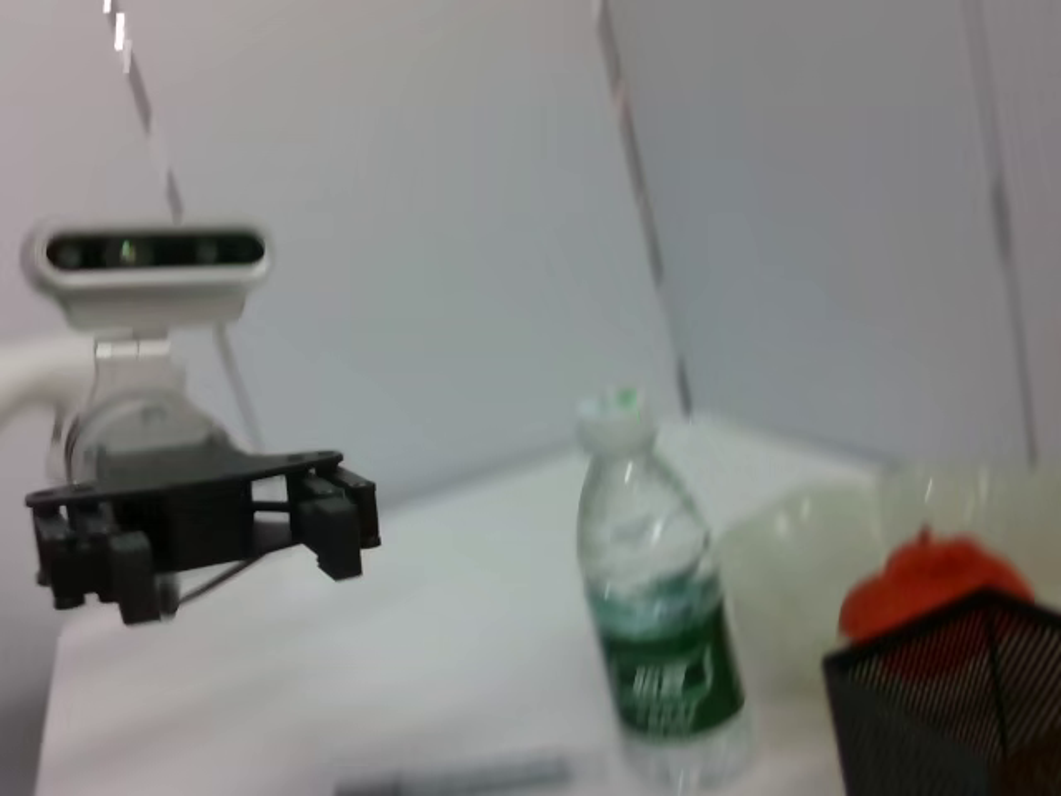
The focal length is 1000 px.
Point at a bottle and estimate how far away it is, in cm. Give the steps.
Location: (655, 649)
Endpoints: (587, 606), (719, 577)
Apparent size = √((719 - 587)² + (606 - 577)²) = 135 px
Actual size ≈ 5.9 cm
Depth = focal length · actual size / apparent size = 1000 · 5.9 / 135 = 43.7 cm
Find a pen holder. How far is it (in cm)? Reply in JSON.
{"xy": [962, 698], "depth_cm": 34.6}
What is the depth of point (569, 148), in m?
0.925
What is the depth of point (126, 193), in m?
0.804
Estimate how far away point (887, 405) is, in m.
0.743
